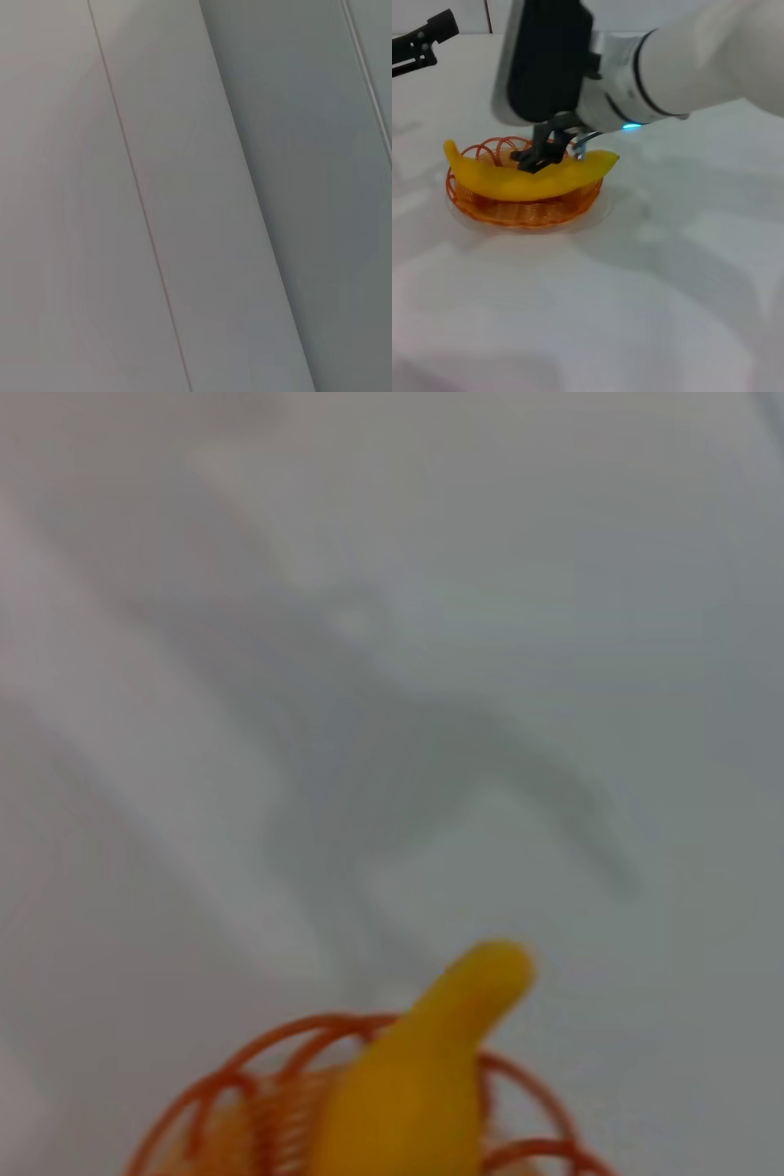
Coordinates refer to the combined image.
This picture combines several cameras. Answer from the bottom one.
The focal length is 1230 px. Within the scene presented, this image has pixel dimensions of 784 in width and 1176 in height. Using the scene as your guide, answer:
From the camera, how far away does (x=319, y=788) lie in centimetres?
35.5

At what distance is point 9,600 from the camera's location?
35.3cm

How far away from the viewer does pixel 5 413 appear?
39.6 cm

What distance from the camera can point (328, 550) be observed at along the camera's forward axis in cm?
41.5

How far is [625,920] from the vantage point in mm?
368

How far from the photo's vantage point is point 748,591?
49.5cm

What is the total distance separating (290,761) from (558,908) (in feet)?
0.294

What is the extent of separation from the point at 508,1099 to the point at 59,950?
0.118m

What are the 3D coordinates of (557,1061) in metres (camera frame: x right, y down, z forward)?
(0.045, 0.075, 0.330)

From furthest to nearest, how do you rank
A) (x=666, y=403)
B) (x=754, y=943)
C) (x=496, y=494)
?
(x=666, y=403)
(x=496, y=494)
(x=754, y=943)

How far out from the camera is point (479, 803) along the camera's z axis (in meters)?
0.374

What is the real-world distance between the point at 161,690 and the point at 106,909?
74 mm

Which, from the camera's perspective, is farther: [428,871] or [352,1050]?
[428,871]

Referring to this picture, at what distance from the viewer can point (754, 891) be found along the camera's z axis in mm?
396

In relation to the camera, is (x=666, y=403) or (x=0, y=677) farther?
(x=666, y=403)

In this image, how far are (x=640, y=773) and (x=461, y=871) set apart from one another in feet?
0.286

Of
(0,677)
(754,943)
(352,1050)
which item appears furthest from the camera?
(754,943)

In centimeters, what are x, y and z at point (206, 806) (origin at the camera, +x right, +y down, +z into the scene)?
(-5.0, 0.6, 33.7)

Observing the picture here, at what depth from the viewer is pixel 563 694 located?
0.417 meters

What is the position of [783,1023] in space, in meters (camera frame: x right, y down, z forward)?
(0.118, 0.073, 0.367)

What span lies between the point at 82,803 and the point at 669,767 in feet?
0.646

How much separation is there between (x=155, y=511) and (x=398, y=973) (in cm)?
17.0

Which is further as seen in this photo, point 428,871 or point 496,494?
point 496,494
